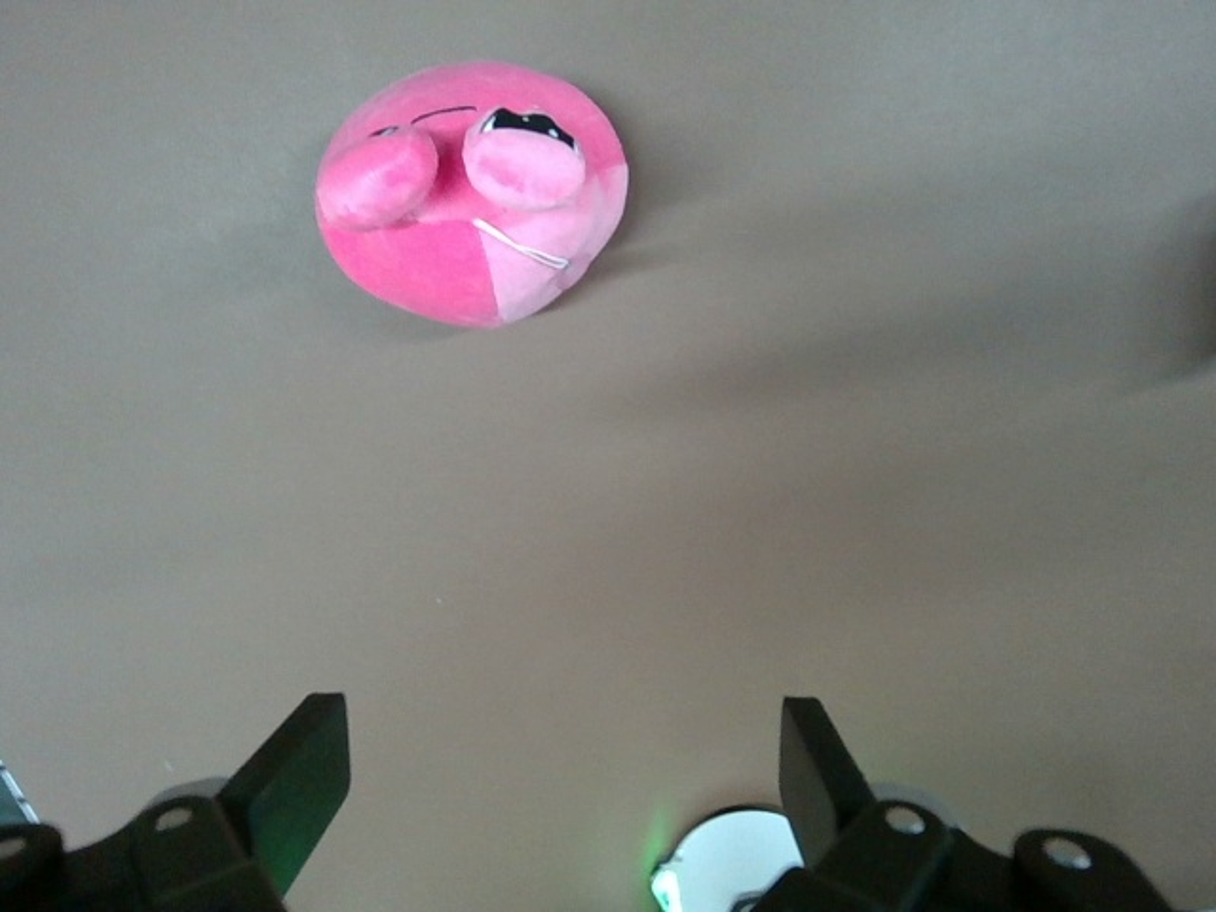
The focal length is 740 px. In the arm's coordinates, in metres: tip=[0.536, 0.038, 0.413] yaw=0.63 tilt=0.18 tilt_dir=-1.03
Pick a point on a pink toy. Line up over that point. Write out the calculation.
Pink toy: at (466, 200)
Going straight down, the gripper lands at: (608, 401)
Gap right in the picture ≈ -0.061 m
Gap up in the picture ≈ 0.134 m
Picture right, in the arm's axes = (cos(yaw), sin(yaw)) = (cos(0.63), sin(0.63)) = (0.808, 0.589)
Picture up, in the arm's axes = (-sin(yaw), cos(yaw)) = (-0.589, 0.808)
Move = gap right · picture right + gap up · picture up = -0.061 · (0.808, 0.589) + 0.134 · (-0.589, 0.808) = (-0.128, 0.072) m
Target = tip + move = (0.536, 0.038) + (-0.128, 0.072) = (0.408, 0.110) m
Distance to move = √((-0.128)² + 0.072²) = 0.147 m
Lined up before moving (within 0.02 m)? 0.147 ≥ 0.02, so no
